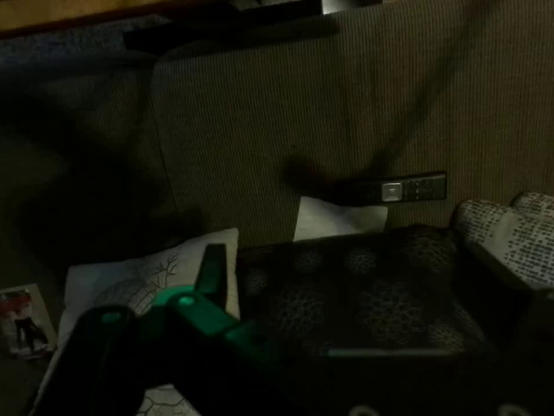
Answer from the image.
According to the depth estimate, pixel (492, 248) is 697 millimeters from the camera.
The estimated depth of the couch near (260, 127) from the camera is 756 millimeters.
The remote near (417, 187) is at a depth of 756 millimeters.
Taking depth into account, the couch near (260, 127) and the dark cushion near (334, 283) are 302 millimeters apart.
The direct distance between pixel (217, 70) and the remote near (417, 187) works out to 404 millimeters.
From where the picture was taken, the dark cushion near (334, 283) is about 707 millimeters away.
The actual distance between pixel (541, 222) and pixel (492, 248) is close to 79 millimeters.
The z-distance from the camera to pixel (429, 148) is 740 millimeters.
